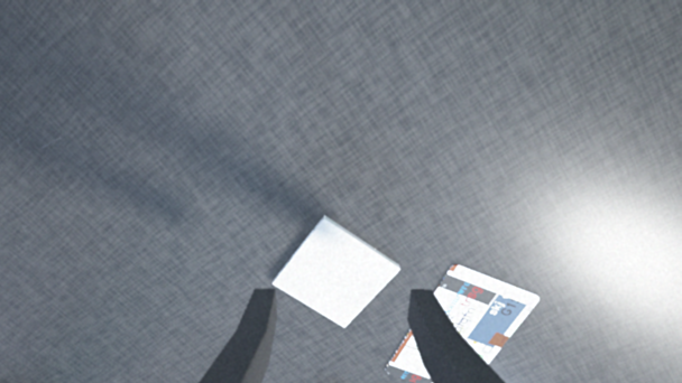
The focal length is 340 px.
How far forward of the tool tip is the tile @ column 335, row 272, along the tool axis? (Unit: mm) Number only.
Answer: 37
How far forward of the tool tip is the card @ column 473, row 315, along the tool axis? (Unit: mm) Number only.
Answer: 36
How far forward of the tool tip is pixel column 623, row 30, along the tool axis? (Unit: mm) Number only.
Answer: 33
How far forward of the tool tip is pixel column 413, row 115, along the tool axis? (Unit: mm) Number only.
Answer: 38
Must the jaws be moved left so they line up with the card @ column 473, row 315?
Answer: no
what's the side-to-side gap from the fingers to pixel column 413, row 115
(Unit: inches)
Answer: right: 1.3
